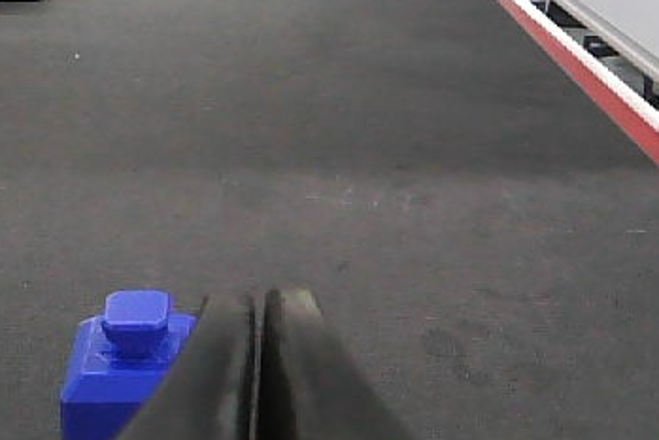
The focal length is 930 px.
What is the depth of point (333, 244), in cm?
53.8
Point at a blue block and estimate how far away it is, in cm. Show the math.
Position in the image: (123, 354)
Edge pixels: (60, 423), (171, 296)
Apparent size = √((171 − 60)² + (423 − 296)²) = 169 px
True size ≈ 5.2 cm
Depth = focal length × true size / apparent size = 930 × 5.2 / 169 = 28.6 cm
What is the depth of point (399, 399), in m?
0.406
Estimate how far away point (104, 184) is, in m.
0.610
